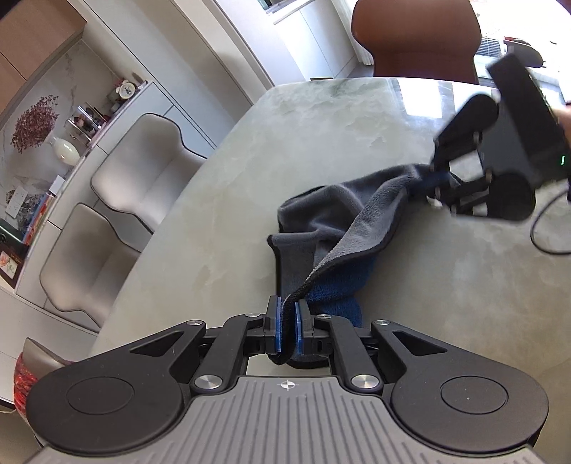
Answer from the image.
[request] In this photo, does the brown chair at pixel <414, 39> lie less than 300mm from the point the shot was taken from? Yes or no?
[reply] no
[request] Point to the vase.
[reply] <64, 150>
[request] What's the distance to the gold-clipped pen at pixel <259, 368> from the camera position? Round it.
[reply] not in this picture
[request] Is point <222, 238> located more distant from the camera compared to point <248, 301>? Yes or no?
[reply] yes
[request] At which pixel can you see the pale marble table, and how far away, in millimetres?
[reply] <250, 171>, 518mm
